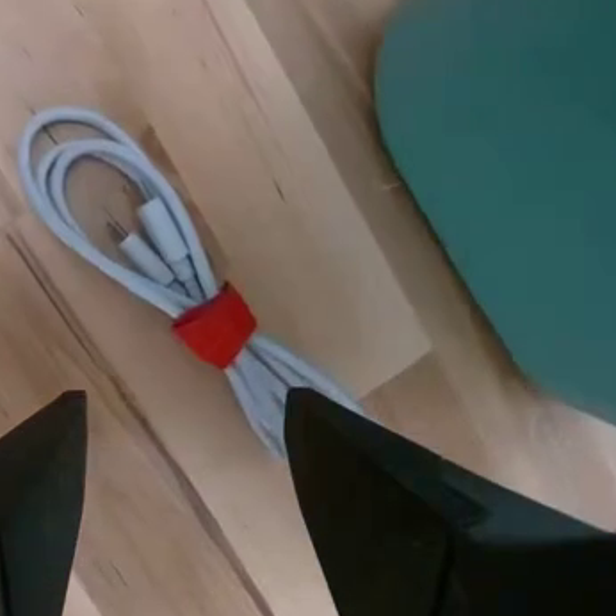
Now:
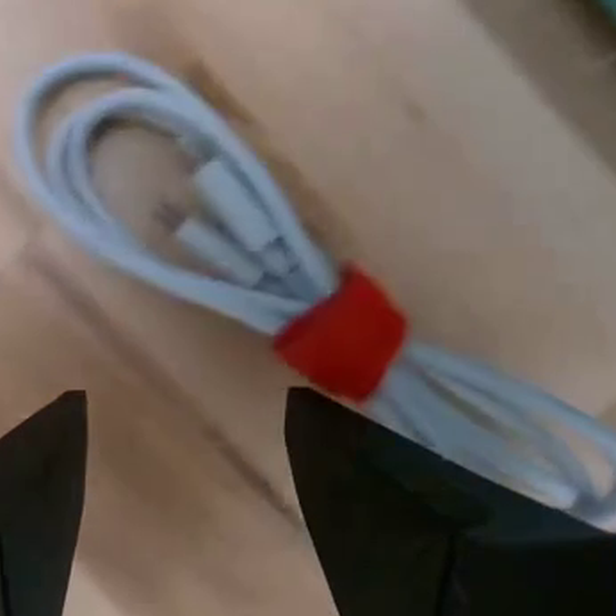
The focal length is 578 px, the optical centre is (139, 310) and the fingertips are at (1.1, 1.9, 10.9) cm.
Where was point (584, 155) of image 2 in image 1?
[370, 240]
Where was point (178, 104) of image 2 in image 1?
[134, 157]
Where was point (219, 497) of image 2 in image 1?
[113, 423]
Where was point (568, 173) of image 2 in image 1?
[360, 249]
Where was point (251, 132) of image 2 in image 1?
[179, 184]
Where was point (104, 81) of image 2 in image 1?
[84, 126]
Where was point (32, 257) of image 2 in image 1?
[9, 233]
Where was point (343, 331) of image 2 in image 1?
[217, 323]
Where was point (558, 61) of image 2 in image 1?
[364, 180]
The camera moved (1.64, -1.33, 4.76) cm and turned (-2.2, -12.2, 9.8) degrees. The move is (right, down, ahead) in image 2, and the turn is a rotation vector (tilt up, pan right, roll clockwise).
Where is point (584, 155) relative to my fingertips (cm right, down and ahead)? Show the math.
Match in image 1: (370, 240)
Lens distortion: small
With the camera's turn undone = (370, 240) rotated by (2.2, 12.2, -9.8) degrees = (510, 153)
Disparity in x = 510 - 584 = -74 px
Pixels from centre = 510 - 139 = 371 px
Depth = (focal length * move right - pixels from centre * move ahead) / disparity = (578 * 1.64 - 371 * 4.76) / (-74) = (947.92 - 1765.96) / (-74) = -818.04 / (-74) = 11.1 cm
Right of the camera ~ 8.7 cm
Down from the camera ~ -3.0 cm
From the fingertips = (right, down, depth) - fingertips = (8.7, -3.0, 11.1) - (1.1, 1.9, 10.9) = (7.6, -4.9, 0.2) cm
If I closed now, would that point be between the fingertips? no
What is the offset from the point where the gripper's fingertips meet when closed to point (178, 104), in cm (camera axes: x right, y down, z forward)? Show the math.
Match in image 1: (134, 157)
Lens distortion: small
With the camera's turn undone = (134, 157) rotated by (2.2, 12.2, -9.8) degrees = (230, 123)
Disparity in x = 230 - 178 = 52 px
Pixels from centre = 230 - 139 = 91 px
Depth = (focal length * move right - pixels from centre * move ahead) / disparity = (578 * 1.64 - 91 * 4.76) / 52 = (947.92 - 433.16) / 52 = 514.76 / 52 = 9.9 cm
Right of the camera = (x - centre x) * depth / focal length = (178 - 139) * 9.9 / 578 = 0.7 cm
Down from the camera = (y - centre y) * depth / focal length = (104 - 310) * 9.9 / 578 = -3.5 cm
From the fingertips = (right, down, depth) - fingertips = (0.7, -3.5, 9.9) - (1.1, 1.9, 10.9) = (-0.4, -5.4, -1.0) cm
If I closed now, would that point be between the fingertips? no
